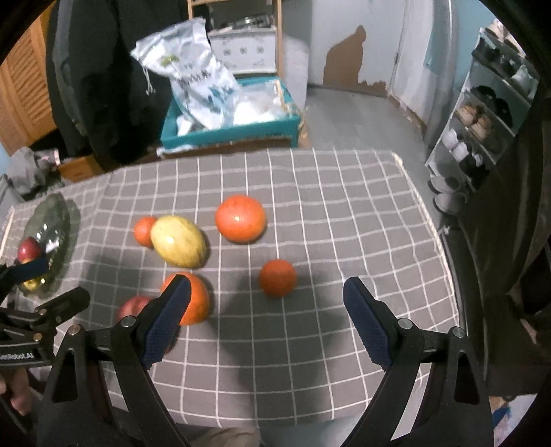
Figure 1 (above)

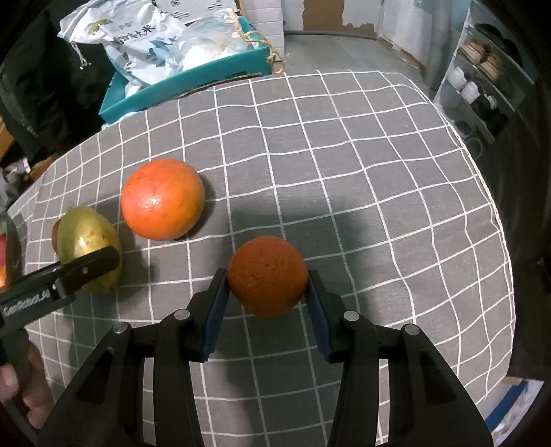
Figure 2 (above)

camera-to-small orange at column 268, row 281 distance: 0.097 m
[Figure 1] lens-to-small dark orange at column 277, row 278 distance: 0.234 m
